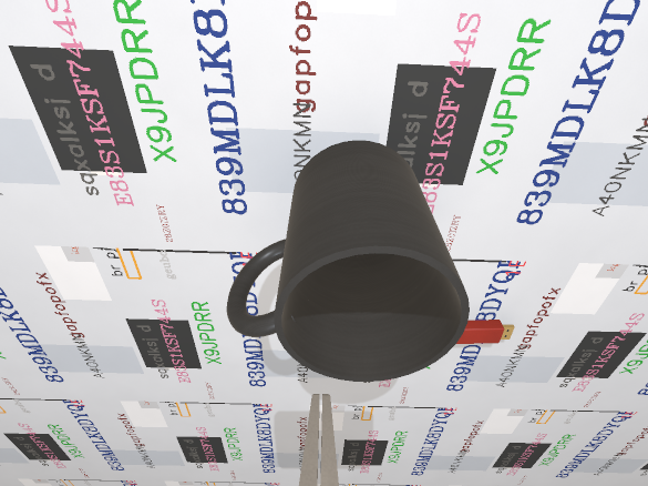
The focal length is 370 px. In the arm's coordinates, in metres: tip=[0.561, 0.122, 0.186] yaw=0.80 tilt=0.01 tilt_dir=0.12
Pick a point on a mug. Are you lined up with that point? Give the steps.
Mug: at (361, 293)
Going straight down, the gripper lands at: (323, 223)
Offset right in the image ≈ 0.022 m
Offset up in the image ≈ -0.022 m
Image right, in the arm's axes = (cos(yaw), sin(yaw)) = (cos(0.80), sin(0.80)) = (0.697, 0.717)
Image up, in the arm's axes = (-sin(yaw), cos(yaw)) = (-0.717, 0.697)
Move = offset right · image right + offset up · image up = 0.022 · (0.697, 0.717) + (-0.022) · (-0.717, 0.697) = (0.031, 0.000) m
New position = tip + move = (0.561, 0.122) + (0.031, 0.000) = (0.592, 0.122) m
Length of the move = √(0.031² + 0.000²) = 0.031 m
Lined up (within 0.02 m)? 0.031 ≥ 0.02, so no
